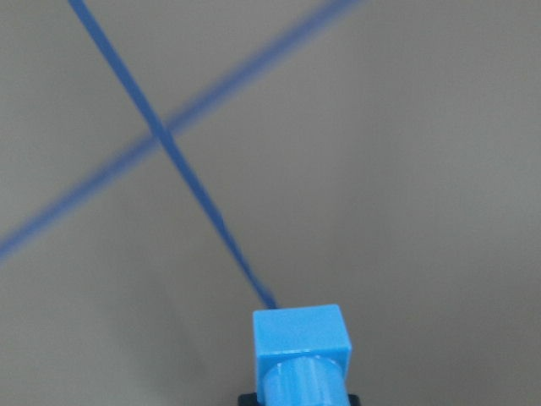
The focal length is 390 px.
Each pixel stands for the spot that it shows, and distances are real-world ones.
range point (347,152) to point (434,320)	6 inches
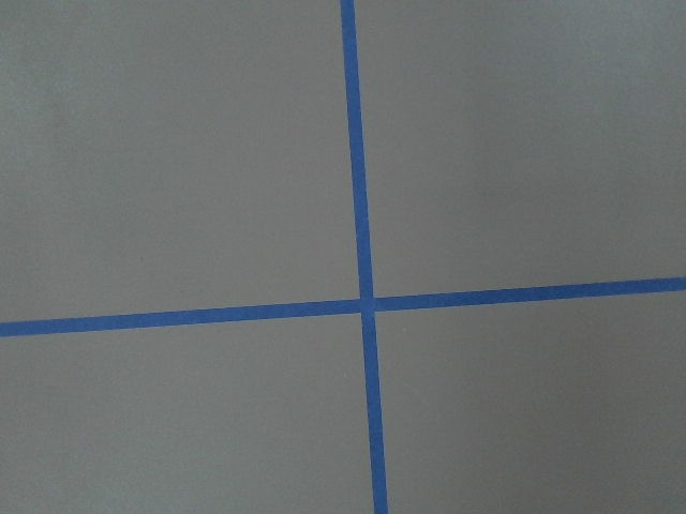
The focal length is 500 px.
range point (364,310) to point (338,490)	5 inches
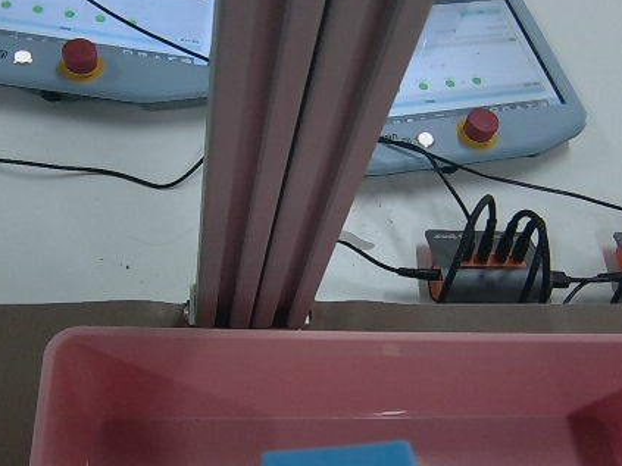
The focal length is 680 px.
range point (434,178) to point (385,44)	17 inches
